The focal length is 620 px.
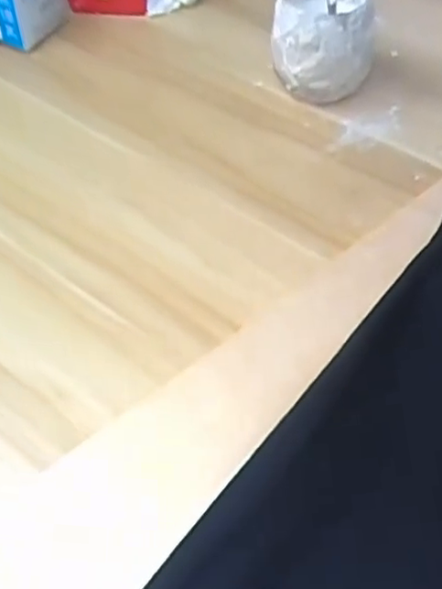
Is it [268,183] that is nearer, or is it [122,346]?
[122,346]

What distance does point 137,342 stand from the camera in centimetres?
42.6

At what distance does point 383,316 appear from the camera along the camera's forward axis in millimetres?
394

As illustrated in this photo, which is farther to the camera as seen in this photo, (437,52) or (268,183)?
(437,52)

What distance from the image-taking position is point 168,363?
409 mm

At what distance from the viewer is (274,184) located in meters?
0.525

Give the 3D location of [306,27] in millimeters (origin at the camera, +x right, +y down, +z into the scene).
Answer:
(70, -214, 519)

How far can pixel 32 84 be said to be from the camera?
2.090 feet

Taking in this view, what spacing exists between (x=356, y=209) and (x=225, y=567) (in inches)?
11.60

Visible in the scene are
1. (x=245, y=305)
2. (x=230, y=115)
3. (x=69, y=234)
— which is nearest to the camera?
(x=245, y=305)

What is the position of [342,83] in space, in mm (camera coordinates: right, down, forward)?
(108, -183, 558)

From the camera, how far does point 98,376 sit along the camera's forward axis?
1.342 feet

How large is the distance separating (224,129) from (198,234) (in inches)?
5.18

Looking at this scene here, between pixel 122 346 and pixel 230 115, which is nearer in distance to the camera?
pixel 122 346

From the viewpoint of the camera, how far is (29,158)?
0.575 meters

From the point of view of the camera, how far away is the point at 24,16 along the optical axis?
650 millimetres

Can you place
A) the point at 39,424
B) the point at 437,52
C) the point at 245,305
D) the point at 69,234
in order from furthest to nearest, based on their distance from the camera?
1. the point at 437,52
2. the point at 69,234
3. the point at 245,305
4. the point at 39,424

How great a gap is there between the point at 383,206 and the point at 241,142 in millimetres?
149

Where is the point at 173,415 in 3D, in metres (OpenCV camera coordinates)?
(-0.029, 0.075, 0.381)

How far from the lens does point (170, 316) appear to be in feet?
1.441

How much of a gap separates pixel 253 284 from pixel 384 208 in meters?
0.125

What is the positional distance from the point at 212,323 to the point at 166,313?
0.036 m

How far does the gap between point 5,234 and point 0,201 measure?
4.2 cm
